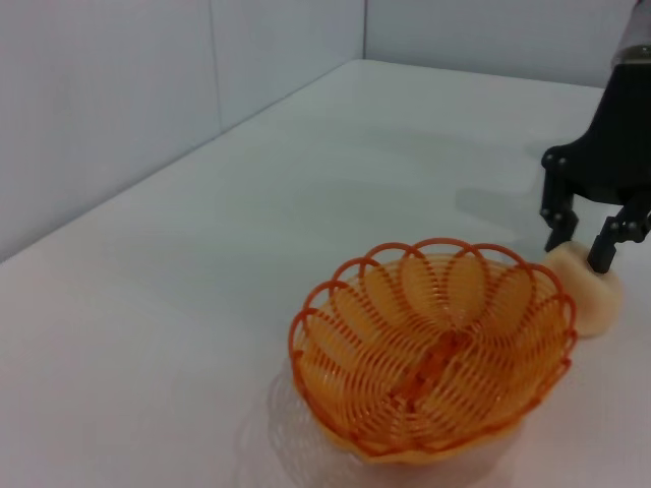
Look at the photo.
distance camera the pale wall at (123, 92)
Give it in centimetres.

approximately 51.7 cm

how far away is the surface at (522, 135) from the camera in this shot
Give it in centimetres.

approximately 67.7 cm

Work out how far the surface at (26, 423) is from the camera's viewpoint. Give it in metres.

approximately 0.323 m

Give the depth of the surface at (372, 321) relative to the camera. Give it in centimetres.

approximately 36.7 cm

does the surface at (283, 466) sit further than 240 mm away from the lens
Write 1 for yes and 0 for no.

1

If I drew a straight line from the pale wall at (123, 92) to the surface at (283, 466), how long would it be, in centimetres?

approximately 34.9 cm

